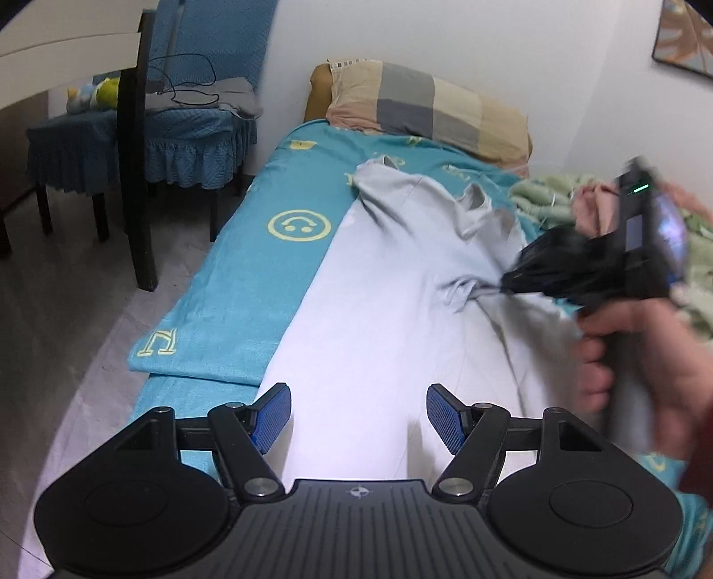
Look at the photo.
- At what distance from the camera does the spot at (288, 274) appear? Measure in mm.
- 315 millimetres.
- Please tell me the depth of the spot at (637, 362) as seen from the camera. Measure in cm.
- 15.7 centimetres.
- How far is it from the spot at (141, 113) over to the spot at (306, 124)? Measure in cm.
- 47.4 centimetres.
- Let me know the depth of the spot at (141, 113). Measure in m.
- 0.482 metres.
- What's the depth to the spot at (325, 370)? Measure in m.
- 0.228 metres.
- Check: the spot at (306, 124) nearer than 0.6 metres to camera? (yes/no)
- No.
